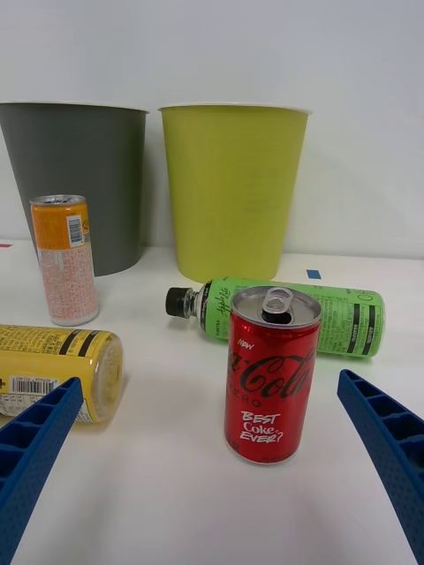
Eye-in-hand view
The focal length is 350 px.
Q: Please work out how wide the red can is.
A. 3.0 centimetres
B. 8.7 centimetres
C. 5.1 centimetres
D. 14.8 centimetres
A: C
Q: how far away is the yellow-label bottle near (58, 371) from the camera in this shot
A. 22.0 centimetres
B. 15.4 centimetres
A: A
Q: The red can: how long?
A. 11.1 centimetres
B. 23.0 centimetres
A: A
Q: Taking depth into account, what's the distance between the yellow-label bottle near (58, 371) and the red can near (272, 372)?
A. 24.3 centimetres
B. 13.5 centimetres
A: B
